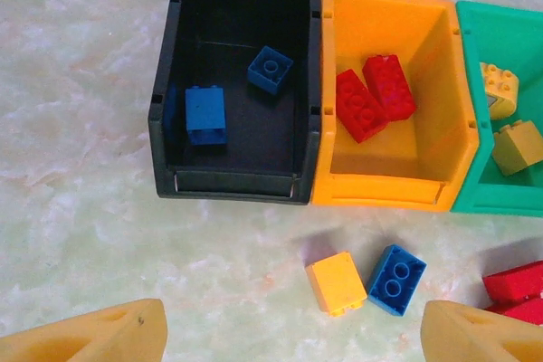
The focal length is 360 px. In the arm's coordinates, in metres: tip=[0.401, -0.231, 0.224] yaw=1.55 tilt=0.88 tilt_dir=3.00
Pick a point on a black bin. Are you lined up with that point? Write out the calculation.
Black bin: at (233, 183)
Where the gripper would land if it went straight down: (257, 310)
Error right in the image ≈ -0.025 m
Error up in the image ≈ 0.092 m
Image right, in the arm's axes = (cos(yaw), sin(yaw)) = (cos(1.55), sin(1.55)) = (0.021, 1.000)
Image up, in the arm's axes = (-sin(yaw), cos(yaw)) = (-1.000, 0.021)
Move = error right × image right + error up × image up = -0.025 × (0.021, 1.000) + 0.092 × (-1.000, 0.021) = (-0.093, -0.023) m
Goal = tip + move = (0.401, -0.231) + (-0.093, -0.023) = (0.308, -0.254) m
Length of the move = √((-0.093)² + (-0.023)²) = 0.096 m
Lined up (within 0.02 m)? 0.096 ≥ 0.02, so no
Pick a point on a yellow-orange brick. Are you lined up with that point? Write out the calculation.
Yellow-orange brick: at (337, 282)
Where the gripper would land if it went straight down: (257, 310)
Error right in the image ≈ 0.058 m
Error up in the image ≈ 0.020 m
Image right, in the arm's axes = (cos(yaw), sin(yaw)) = (cos(1.55), sin(1.55)) = (0.021, 1.000)
Image up, in the arm's axes = (-sin(yaw), cos(yaw)) = (-1.000, 0.021)
Move = error right × image right + error up × image up = 0.058 × (0.021, 1.000) + 0.020 × (-1.000, 0.021) = (-0.019, 0.058) m
Goal = tip + move = (0.401, -0.231) + (-0.019, 0.058) = (0.382, -0.173) m
Length of the move = √((-0.019)² + 0.058²) = 0.061 m
Lined up (within 0.02 m)? 0.061 ≥ 0.02, so no
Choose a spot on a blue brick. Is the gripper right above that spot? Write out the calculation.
Blue brick: at (396, 280)
Where the gripper would land if it went straight down: (257, 310)
Error right in the image ≈ 0.112 m
Error up in the image ≈ 0.024 m
Image right, in the arm's axes = (cos(yaw), sin(yaw)) = (cos(1.55), sin(1.55)) = (0.021, 1.000)
Image up, in the arm's axes = (-sin(yaw), cos(yaw)) = (-1.000, 0.021)
Move = error right × image right + error up × image up = 0.112 × (0.021, 1.000) + 0.024 × (-1.000, 0.021) = (-0.022, 0.113) m
Goal = tip + move = (0.401, -0.231) + (-0.022, 0.113) = (0.379, -0.118) m
Length of the move = √((-0.022)² + 0.113²) = 0.115 m
Lined up (within 0.02 m)? 0.115 ≥ 0.02, so no
